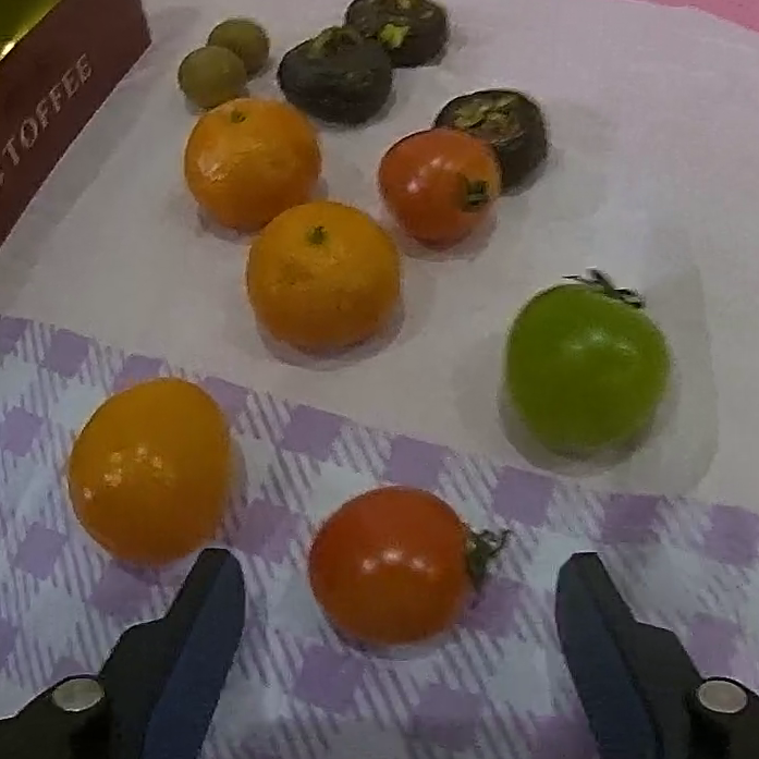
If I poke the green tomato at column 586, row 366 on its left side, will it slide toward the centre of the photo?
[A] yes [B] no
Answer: [B] no
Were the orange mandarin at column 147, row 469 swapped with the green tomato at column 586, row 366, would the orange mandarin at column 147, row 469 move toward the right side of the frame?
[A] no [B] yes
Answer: [B] yes
